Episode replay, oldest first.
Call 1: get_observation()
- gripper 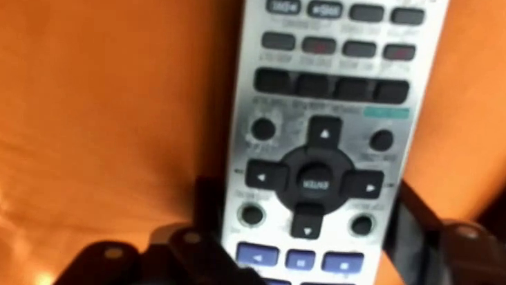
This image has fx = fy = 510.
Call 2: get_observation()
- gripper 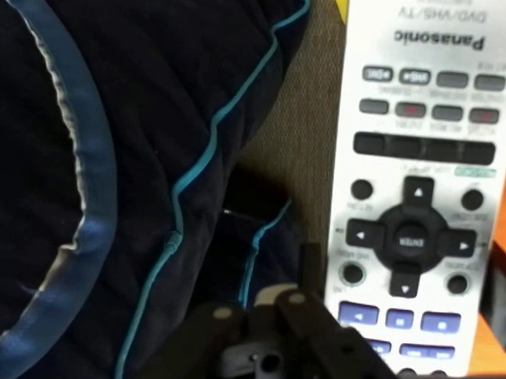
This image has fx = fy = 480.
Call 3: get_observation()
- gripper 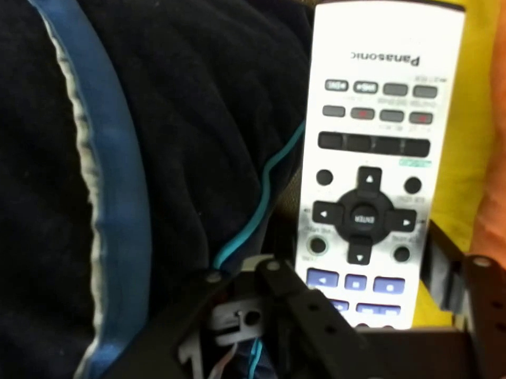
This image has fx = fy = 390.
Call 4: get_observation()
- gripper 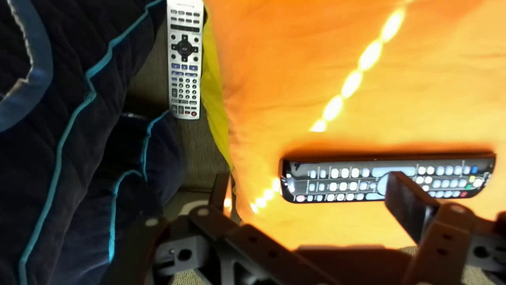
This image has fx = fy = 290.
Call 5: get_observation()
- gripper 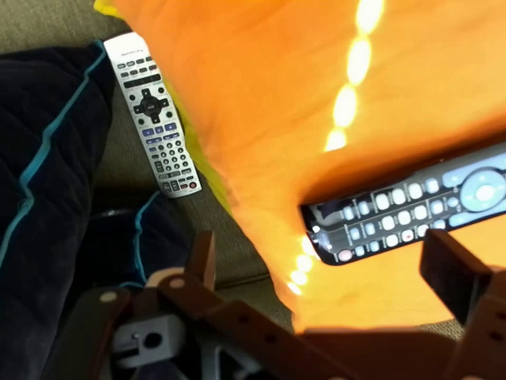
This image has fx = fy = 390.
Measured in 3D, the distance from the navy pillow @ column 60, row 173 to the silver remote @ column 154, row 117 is 13.7 centimeters.
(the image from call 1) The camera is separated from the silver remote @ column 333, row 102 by 13.3 centimeters.
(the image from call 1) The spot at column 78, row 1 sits 14.0 centimeters from the camera.
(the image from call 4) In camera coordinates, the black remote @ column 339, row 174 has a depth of 26.5 centimeters.
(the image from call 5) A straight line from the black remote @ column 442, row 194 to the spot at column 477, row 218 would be 3.0 centimeters long.
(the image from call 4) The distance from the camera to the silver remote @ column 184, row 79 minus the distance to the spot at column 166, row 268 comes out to 32.7 centimeters.
